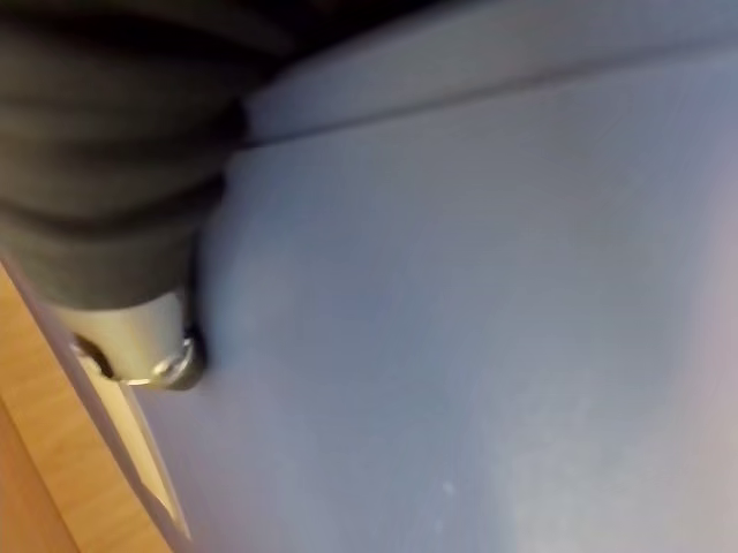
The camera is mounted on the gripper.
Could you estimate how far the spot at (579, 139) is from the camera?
The spot at (579, 139) appears at a camera distance of 0.060 m.

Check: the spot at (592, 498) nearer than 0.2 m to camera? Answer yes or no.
yes

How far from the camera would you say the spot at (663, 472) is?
The depth of the spot at (663, 472) is 0.075 m.

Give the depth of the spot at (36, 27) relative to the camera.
The depth of the spot at (36, 27) is 0.069 m.

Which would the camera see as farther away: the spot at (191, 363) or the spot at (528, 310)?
Of the spot at (191, 363) and the spot at (528, 310), the more distant from the viewpoint is the spot at (191, 363).

